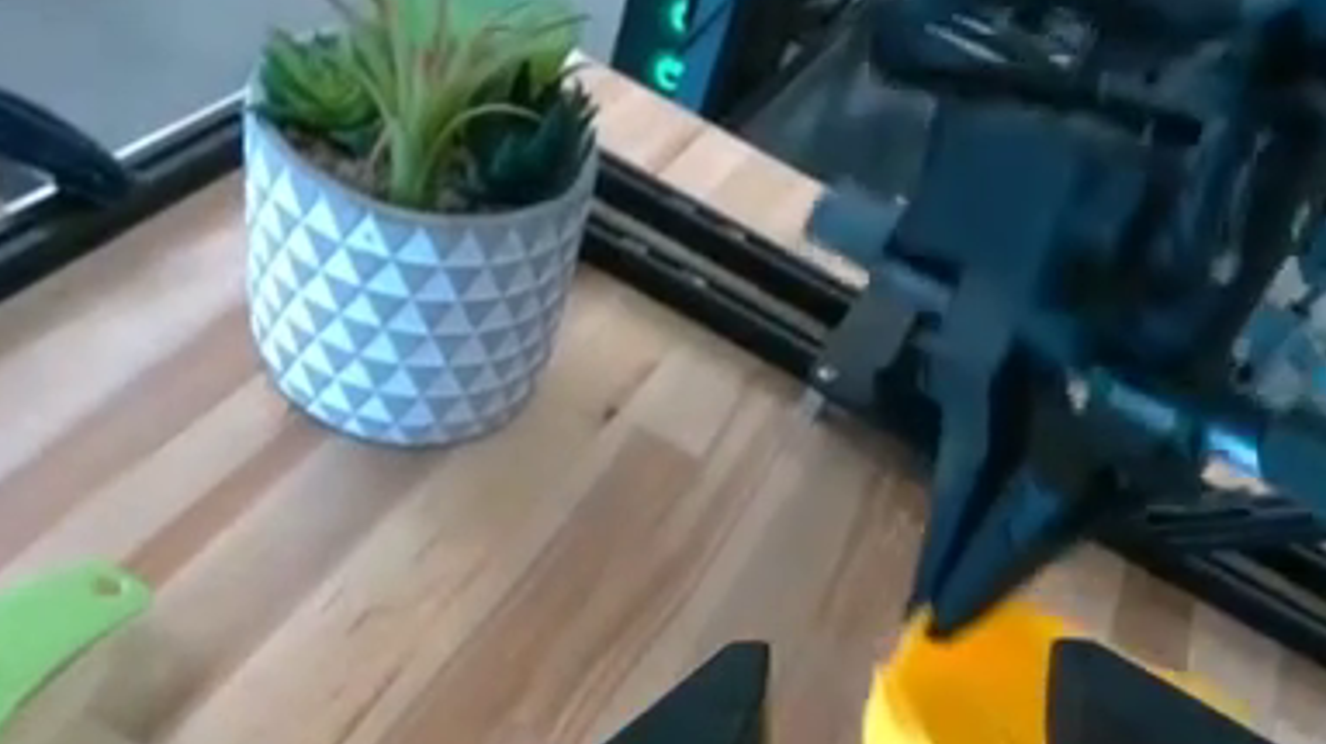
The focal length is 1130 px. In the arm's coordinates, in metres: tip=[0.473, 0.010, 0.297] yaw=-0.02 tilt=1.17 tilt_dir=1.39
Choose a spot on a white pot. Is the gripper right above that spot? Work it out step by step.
White pot: at (410, 299)
Spot straight below the gripper: below the image
Offset right in the image ≈ -0.103 m
Offset up in the image ≈ 0.291 m
Image right, in the arm's axes = (cos(yaw), sin(yaw)) = (cos(-0.02), sin(-0.02)) = (1.000, -0.020)
Image up, in the arm's axes = (-sin(yaw), cos(yaw)) = (0.020, 1.000)
Move = offset right × image right + offset up × image up = -0.103 × (1.000, -0.020) + 0.291 × (0.020, 1.000) = (-0.097, 0.293) m
New position = tip + move = (0.473, 0.010) + (-0.097, 0.293) = (0.376, 0.303) m
Length of the move = √((-0.097)² + 0.293²) = 0.309 m
Lined up (within 0.02 m)? 0.309 ≥ 0.02, so no
